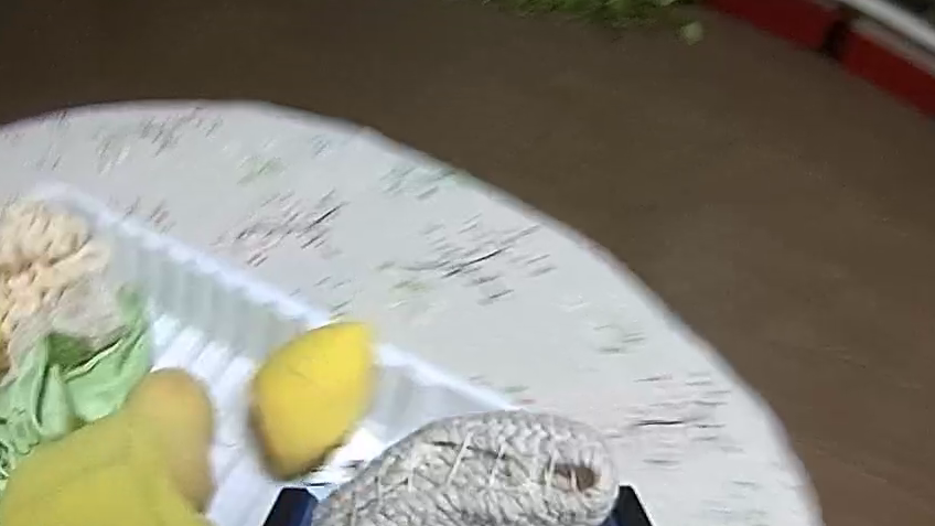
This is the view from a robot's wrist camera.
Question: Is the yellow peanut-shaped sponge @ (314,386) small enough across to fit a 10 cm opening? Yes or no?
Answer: Yes.

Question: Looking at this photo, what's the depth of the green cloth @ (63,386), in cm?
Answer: Around 19 cm.

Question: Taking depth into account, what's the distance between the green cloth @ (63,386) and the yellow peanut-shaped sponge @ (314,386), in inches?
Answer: Around 3 in.

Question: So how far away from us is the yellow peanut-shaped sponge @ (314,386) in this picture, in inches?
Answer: Around 9 in.

